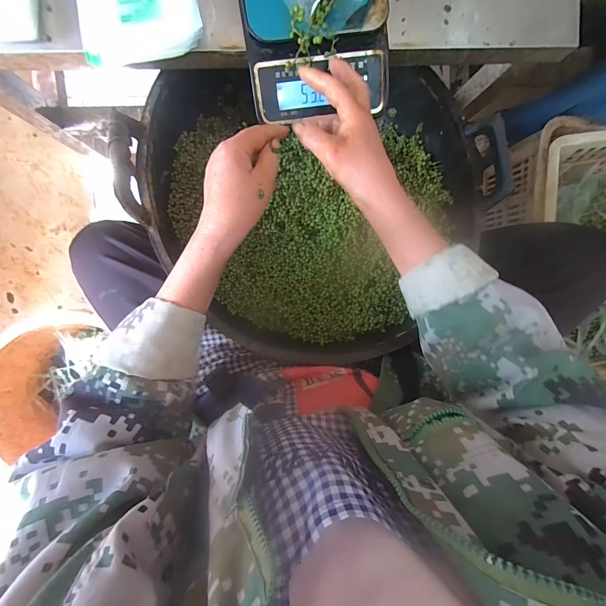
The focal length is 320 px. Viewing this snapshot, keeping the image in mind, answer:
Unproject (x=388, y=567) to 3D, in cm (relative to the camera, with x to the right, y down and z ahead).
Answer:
(4.3, 13.4, 16.3)

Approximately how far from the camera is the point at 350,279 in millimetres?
479

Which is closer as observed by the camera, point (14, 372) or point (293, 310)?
point (293, 310)

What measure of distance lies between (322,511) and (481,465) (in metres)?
0.11

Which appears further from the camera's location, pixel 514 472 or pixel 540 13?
pixel 540 13

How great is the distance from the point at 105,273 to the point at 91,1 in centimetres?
30.1

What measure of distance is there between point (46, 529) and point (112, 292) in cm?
31.2

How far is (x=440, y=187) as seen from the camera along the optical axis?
1.654 ft

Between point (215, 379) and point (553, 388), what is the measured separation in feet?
1.13

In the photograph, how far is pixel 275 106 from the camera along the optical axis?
0.36 meters

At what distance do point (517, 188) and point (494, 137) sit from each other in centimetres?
31.3

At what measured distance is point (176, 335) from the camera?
0.921 ft

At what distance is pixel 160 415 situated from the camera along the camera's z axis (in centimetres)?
27.5

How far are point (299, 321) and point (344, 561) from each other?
31.9 centimetres

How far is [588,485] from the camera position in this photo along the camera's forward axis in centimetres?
18.9

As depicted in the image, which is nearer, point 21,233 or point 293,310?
point 293,310

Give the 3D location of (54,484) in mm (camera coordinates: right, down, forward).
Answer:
(-163, 119, 210)

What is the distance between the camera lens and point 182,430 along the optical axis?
31.2 centimetres

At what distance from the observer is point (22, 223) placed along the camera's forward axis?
2.629 feet

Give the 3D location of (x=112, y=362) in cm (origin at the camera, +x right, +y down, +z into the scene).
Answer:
(-15.9, 5.0, 27.0)

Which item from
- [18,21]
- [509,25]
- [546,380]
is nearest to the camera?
[546,380]

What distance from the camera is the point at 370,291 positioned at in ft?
1.52

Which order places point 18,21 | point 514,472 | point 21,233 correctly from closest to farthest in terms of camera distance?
point 514,472 < point 18,21 < point 21,233
